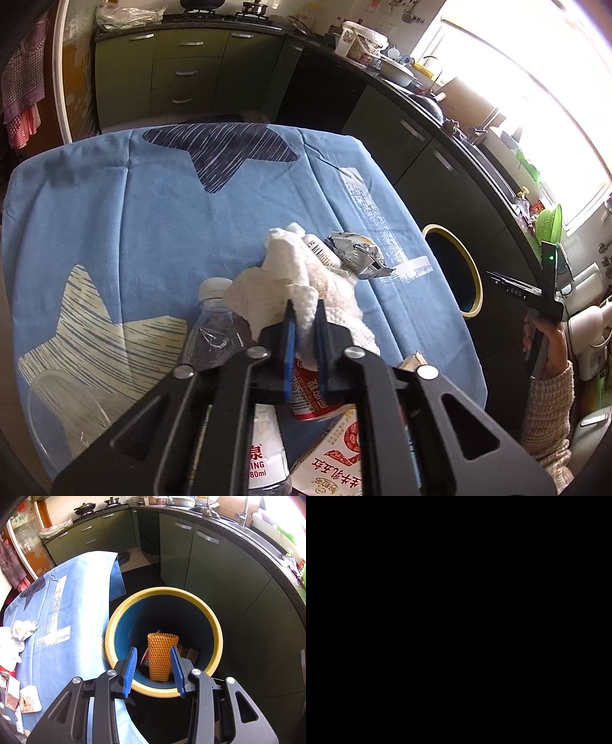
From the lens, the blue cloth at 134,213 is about 20.7 cm away.
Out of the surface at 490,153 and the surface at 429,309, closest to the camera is the surface at 429,309.
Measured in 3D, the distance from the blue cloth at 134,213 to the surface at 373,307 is 28.9 cm.
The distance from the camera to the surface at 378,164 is 94.0 cm.
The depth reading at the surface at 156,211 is 21.9 cm.
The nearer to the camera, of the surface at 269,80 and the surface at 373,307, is the surface at 373,307.
